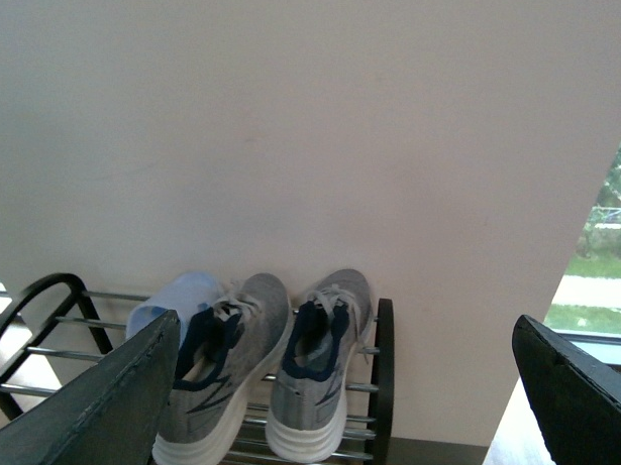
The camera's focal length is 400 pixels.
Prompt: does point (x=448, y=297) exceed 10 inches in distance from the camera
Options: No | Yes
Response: Yes

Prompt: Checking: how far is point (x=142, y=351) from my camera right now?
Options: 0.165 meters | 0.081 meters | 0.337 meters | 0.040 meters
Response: 0.081 meters

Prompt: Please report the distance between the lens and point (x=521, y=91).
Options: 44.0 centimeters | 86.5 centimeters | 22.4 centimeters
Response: 44.0 centimeters

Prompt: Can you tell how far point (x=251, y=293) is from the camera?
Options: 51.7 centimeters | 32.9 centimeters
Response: 51.7 centimeters

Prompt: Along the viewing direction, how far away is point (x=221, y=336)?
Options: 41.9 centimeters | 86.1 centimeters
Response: 41.9 centimeters

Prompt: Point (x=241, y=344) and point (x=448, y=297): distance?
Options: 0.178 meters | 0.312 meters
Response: 0.312 meters

